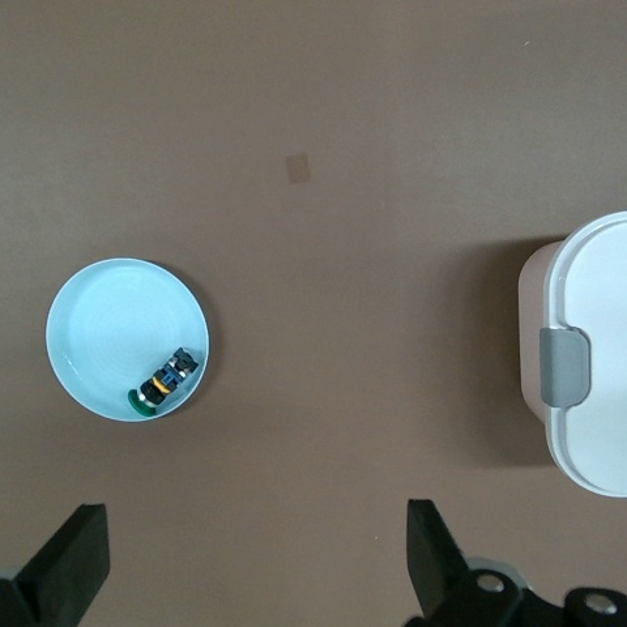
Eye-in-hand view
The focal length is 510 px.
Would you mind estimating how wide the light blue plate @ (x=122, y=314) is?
Approximately 18.4cm.
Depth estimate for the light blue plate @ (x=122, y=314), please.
Approximately 57.2cm.
